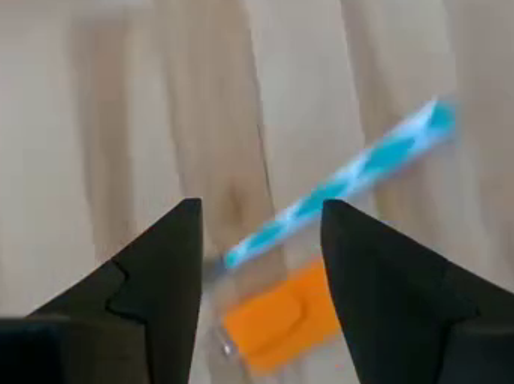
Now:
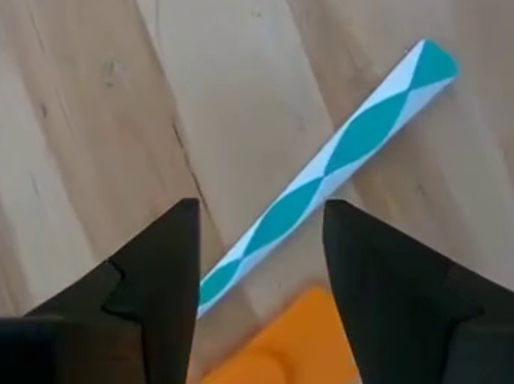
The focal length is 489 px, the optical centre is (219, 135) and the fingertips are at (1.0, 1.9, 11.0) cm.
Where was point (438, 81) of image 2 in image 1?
[440, 127]
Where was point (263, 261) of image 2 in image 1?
[300, 229]
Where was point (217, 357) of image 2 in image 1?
[256, 289]
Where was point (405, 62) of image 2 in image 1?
[421, 111]
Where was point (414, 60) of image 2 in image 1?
[427, 112]
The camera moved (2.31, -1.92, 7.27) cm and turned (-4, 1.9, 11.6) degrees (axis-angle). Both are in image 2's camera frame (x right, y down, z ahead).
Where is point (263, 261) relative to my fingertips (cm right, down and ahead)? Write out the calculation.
In image 1: (300, 229)
Lens distortion: small
Corrected for the turn = (300, 229) rotated by (4, -1.9, -11.6) degrees = (296, 178)
Parallax in y = 178 - 261 = -83 px
Pixels from centre = 178 - 135 = 43 px
Depth = (focal length * move down - pixels from centre * move ahead) / parallax = (489 * (-1.92) - 43 * 7.27) / (-83) = (-938.88 - 312.61) / (-83) = -1251.49 / (-83) = 15.1 cm
Right of the camera = (x - centre x) * depth / focal length = (263 - 219) * 15.1 / 489 = 1.4 cm
Down from the camera = (y - centre y) * depth / focal length = (261 - 135) * 15.1 / 489 = 3.9 cm
Offset = (right, down, depth) - fingertips = (1.4, 3.9, 15.1) - (1.0, 1.9, 11.0) = (0.4, 2.0, 4.1) cm
If I closed now, would that point be between the fingertips? no
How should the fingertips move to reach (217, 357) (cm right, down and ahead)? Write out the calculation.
In image 1: (256, 289)
Lens distortion: small
Corrected for the turn = (256, 289) rotated by (4, -1.9, -11.6) degrees = (265, 243)
Parallax in y = 243 - 357 = -114 px
Pixels from centre = 243 - 135 = 108 px
Depth = (focal length * move down - pixels from centre * move ahead) / parallax = (489 * (-1.92) - 108 * 7.27) / (-114) = (-938.88 - 785.16) / (-114) = -1724.04 / (-114) = 15.1 cm
Right of the camera = (x - centre x) * depth / focal length = (217 - 219) * 15.1 / 489 = -0.1 cm
Down from the camera = (y - centre y) * depth / focal length = (357 - 135) * 15.1 / 489 = 6.9 cm
Offset = (right, down, depth) - fingertips = (-0.1, 6.9, 15.1) - (1.0, 1.9, 11.0) = (-1.1, 5.0, 4.1) cm
If I closed now, would that point be between the fingertips? no
